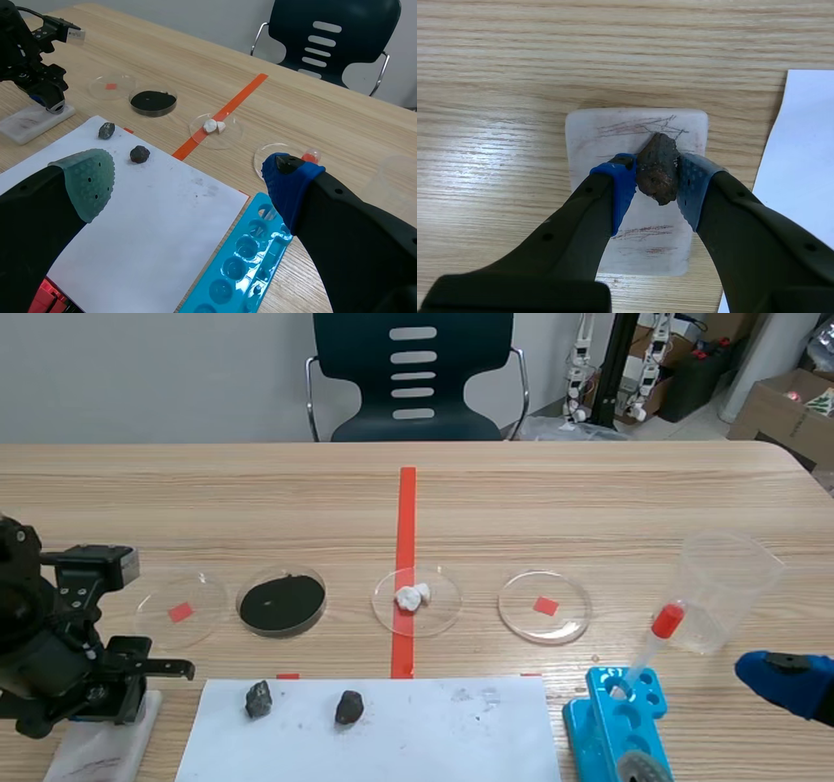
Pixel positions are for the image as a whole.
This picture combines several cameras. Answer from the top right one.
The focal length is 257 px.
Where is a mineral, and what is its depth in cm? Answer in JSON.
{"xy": [657, 168], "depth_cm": 12.4}
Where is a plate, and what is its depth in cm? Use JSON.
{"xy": [588, 137], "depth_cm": 11.2}
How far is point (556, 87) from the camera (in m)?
0.116
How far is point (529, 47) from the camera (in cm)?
10.9
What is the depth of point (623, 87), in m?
0.114
